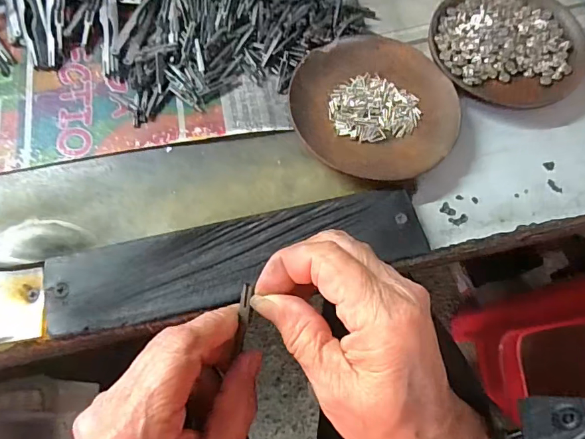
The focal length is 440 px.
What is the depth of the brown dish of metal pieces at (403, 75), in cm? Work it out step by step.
Edge pixels: (288, 108), (461, 108)
Actual size ≈ 12.0 cm
Apparent size = 461 - 288 = 173 px
Depth = focal length * actual size / apparent size = 440 * 12.0 / 173 = 30.5 cm
